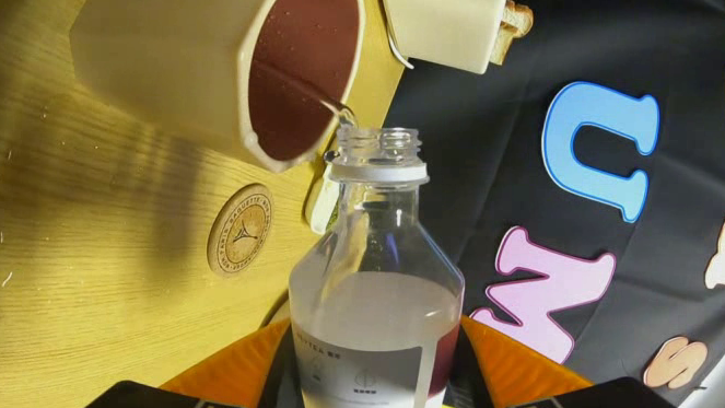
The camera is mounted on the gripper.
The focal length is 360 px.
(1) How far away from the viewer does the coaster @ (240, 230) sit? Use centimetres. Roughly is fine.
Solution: The camera is 29 centimetres from the coaster @ (240, 230).
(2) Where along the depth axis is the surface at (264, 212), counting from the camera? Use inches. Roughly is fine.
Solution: It's about 13 inches away.
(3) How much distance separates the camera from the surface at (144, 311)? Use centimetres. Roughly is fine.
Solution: That's 20 centimetres.
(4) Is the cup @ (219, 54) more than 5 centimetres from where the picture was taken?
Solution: yes
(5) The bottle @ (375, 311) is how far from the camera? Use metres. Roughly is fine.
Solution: 0.10 metres, roughly.
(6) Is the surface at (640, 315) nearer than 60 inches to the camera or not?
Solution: yes
